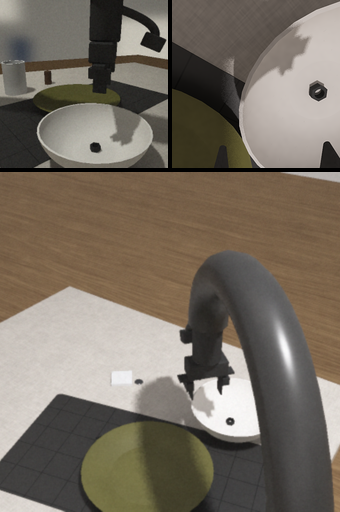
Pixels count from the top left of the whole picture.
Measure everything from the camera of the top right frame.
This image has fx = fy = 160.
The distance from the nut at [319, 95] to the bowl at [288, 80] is 0.040 m.
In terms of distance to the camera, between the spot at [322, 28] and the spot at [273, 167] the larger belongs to the spot at [273, 167].
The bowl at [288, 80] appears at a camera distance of 0.173 m.
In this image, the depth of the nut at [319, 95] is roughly 0.177 m.
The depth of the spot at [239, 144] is 0.181 m.
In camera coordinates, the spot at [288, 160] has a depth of 0.175 m.
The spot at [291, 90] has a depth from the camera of 0.178 m.
